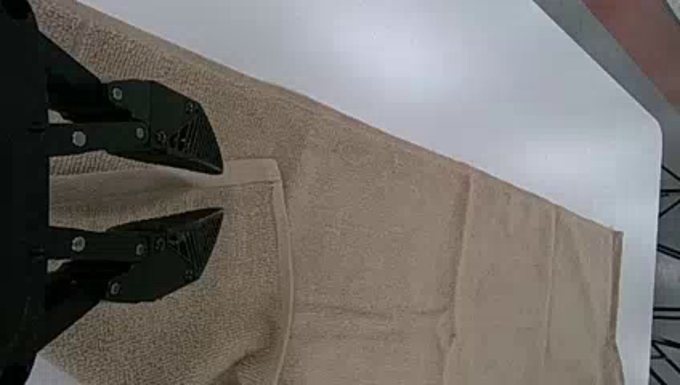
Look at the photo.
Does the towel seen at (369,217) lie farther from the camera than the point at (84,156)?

yes

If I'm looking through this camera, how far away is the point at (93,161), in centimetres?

Looks like 19.3 centimetres.

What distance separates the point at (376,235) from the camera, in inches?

11.7 inches or so.

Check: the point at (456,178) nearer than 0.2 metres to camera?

no

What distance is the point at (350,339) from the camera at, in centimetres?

About 28.0 centimetres.

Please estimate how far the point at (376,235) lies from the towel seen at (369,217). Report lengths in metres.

About 0.017 metres, straight-line.

